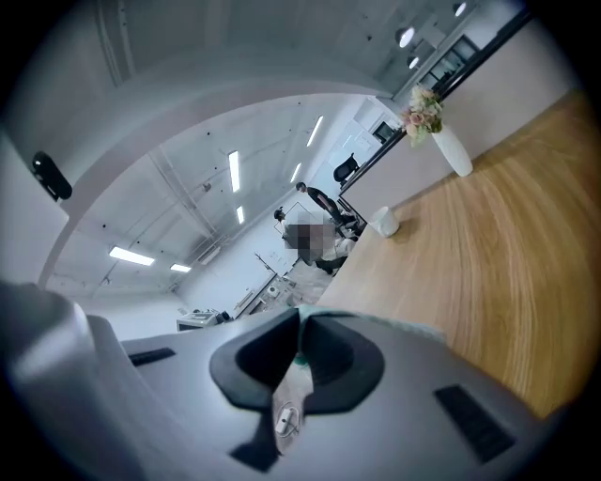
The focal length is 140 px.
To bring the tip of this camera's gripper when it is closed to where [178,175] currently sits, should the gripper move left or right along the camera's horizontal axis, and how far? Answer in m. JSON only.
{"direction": "left", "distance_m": 2.527}

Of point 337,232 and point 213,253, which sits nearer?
point 337,232

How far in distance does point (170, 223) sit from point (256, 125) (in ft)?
10.62

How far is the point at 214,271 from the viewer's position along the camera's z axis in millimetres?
4781

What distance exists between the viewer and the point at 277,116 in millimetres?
3063

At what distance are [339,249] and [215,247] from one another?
490.0 cm

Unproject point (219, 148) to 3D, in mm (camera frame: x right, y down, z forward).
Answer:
(-1820, -2013, 2640)

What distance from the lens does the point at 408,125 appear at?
0.957 ft

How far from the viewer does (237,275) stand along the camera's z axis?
16.162 feet

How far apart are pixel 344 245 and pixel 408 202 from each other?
1.00m

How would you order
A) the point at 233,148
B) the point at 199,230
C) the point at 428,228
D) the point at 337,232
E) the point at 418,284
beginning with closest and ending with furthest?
the point at 418,284 < the point at 428,228 < the point at 337,232 < the point at 233,148 < the point at 199,230

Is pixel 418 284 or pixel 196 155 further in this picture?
pixel 196 155

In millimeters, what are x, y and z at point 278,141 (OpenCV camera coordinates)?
(-664, -2990, 3867)

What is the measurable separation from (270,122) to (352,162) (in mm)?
3234

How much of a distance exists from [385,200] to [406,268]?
1.555ft

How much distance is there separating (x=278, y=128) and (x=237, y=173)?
2.05m

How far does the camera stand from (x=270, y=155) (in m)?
4.16

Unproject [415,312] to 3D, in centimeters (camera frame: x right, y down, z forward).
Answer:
(22.7, 14.6, 21.3)

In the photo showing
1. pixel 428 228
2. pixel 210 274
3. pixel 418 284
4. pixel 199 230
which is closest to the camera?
pixel 418 284

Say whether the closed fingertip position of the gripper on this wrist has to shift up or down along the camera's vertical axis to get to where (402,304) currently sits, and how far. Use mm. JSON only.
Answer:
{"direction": "down", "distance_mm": 93}

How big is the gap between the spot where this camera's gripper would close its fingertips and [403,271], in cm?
35.8

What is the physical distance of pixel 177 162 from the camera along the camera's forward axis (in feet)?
6.78

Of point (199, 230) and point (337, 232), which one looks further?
point (199, 230)

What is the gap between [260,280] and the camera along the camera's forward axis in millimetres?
5105

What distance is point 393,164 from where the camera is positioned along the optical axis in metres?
0.52

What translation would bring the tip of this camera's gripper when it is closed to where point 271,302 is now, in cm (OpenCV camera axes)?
(-92.8, 208.4, 433.6)

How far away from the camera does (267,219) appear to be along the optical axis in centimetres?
582.2
